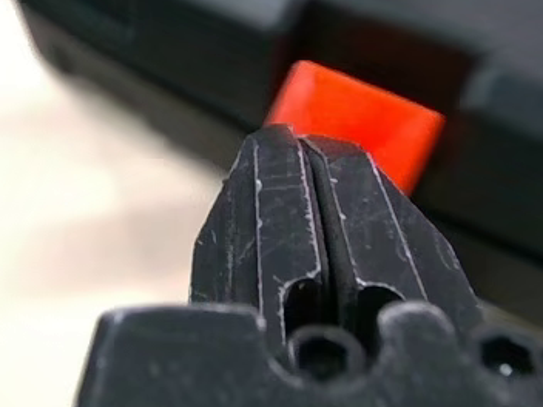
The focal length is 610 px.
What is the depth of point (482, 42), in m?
0.123
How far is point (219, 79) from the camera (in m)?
0.153
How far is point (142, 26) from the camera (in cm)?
15.6
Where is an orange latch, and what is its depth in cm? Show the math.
Position in the image: (358, 119)
Edges: (283, 84), (429, 157)
Size in pixels = sqrt((429 - 283)**2 + (157 - 84)**2) = 163 px
True size ~ 3.7 cm
Distance = focal length * true size / size in pixels = 610 * 3.7 / 163 = 13.8 cm
